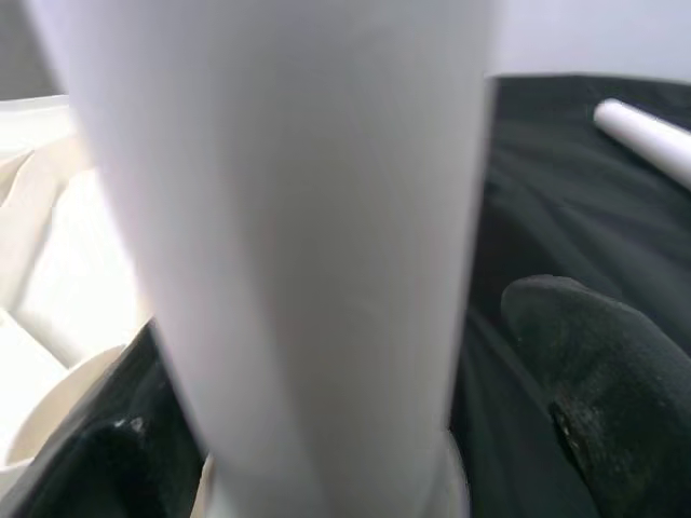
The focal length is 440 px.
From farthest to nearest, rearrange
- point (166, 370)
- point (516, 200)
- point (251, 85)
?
point (516, 200) > point (166, 370) > point (251, 85)

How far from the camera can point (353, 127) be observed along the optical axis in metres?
0.045

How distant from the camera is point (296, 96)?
42 millimetres

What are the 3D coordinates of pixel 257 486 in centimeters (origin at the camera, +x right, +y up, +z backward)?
(-1.4, -3.6, -6.8)

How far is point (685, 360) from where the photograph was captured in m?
0.062

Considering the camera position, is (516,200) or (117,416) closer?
(117,416)

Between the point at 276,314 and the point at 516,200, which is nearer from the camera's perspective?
the point at 276,314

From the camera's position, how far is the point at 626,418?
0.062m

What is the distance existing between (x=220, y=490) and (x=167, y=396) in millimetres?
22

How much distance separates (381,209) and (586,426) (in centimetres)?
5.0

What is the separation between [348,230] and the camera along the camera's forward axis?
0.050 meters

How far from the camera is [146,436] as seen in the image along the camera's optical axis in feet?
0.192

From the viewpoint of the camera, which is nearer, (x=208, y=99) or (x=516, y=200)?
(x=208, y=99)

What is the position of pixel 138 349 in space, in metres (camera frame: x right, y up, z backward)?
(-0.031, -0.014, -0.066)

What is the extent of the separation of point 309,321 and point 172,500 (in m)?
0.035

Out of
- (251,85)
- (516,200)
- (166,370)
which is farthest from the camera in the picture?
(516,200)

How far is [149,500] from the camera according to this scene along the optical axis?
0.061m

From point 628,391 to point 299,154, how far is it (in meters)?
0.058

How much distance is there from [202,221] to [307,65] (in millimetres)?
22

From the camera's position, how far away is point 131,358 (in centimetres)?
6.5

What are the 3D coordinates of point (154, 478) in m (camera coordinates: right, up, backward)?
(-0.027, -0.032, -0.061)

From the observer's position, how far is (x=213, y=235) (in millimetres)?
52
